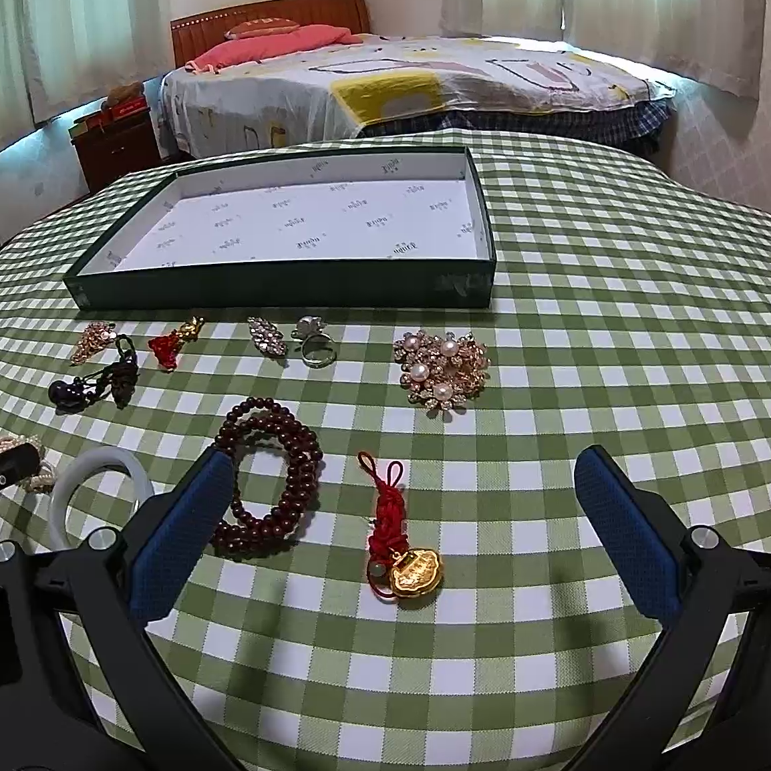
Operator: If the only one of the pearl flower brooch and the gold pendant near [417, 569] left unmoved is the one nearest the lens, is the gold pendant left unmoved?
Robot: Yes.
Operator: A scanner reads this picture one horizontal line at a time, beginning with the bottom line. Which of the gold pendant or the pearl flower brooch does it reach first?
Robot: The gold pendant.
Operator: In a re-render with exponential distance fog, which would show weaker contrast, the gold pendant or the pearl flower brooch?
Robot: The pearl flower brooch.
Operator: Rejecting the object shown lower in the frame, which of the gold pendant or the pearl flower brooch would be chosen?
Robot: The pearl flower brooch.
Operator: If a sorter got both items wrong, which would it have put in the 'large' bin: the pearl flower brooch or the gold pendant?
Robot: The gold pendant.
Operator: If only a small saucer is free to put one down on, which would fit on it less easily, the pearl flower brooch or the gold pendant?
Robot: The pearl flower brooch.
